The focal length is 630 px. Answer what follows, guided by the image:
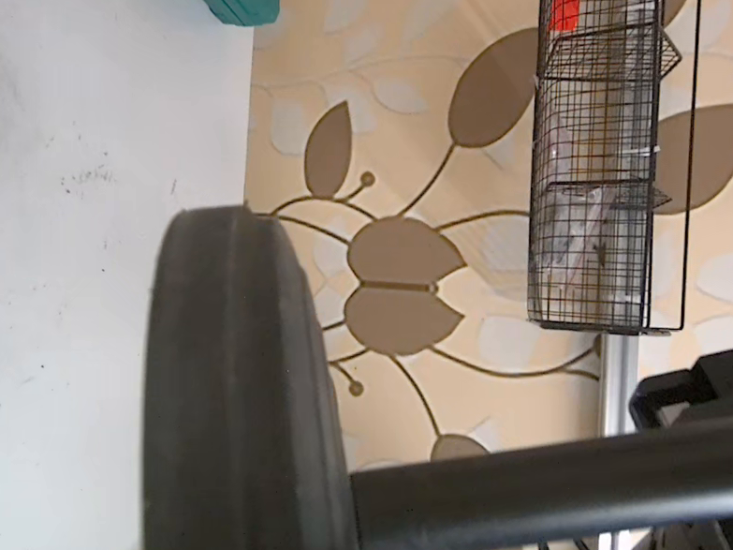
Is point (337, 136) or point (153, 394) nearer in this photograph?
point (153, 394)

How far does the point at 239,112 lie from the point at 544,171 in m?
0.308

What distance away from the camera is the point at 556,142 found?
0.613 meters

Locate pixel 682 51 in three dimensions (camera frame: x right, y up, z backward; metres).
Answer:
(0.326, 0.219, -0.686)

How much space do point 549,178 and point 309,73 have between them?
31.6 centimetres

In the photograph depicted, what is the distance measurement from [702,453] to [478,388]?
2.014ft

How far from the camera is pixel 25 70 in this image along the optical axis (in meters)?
0.315

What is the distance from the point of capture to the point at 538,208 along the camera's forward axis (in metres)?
0.613

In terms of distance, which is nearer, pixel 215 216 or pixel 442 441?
pixel 215 216

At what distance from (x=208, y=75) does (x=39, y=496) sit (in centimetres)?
35.8

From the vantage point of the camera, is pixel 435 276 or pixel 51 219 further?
pixel 435 276

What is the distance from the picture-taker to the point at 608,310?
58.6 cm

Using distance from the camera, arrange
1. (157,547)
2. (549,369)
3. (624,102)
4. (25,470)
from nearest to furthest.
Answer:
(157,547) < (25,470) < (624,102) < (549,369)

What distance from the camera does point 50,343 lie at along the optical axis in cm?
35.0

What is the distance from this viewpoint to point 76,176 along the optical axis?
36.4cm

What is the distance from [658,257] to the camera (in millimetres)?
683

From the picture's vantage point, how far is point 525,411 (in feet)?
2.342

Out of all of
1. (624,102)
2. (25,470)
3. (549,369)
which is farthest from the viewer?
(549,369)

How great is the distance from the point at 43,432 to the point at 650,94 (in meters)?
0.573

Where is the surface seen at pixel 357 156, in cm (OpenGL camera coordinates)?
(-1.4, 13.1, -74.3)

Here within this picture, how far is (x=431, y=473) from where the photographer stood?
0.106 meters

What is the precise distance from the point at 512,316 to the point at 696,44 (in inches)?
12.73

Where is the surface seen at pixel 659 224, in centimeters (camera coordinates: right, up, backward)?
(30.1, 5.0, -68.5)
